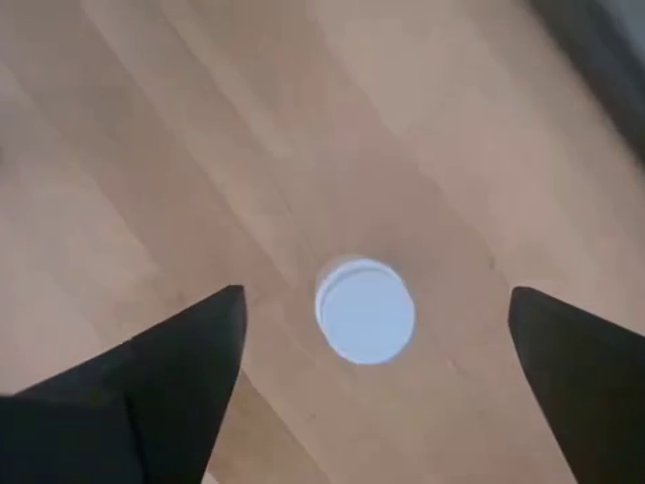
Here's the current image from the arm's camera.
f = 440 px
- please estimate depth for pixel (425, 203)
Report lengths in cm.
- It's about 23 centimetres away.
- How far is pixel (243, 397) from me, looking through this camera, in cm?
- The depth is 23 centimetres.
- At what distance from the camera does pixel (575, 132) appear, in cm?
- 23 centimetres.
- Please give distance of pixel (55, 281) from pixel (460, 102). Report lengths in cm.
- ~23 centimetres
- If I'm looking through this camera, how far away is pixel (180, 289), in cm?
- 23 centimetres, roughly.
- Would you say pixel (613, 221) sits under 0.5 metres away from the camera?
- yes
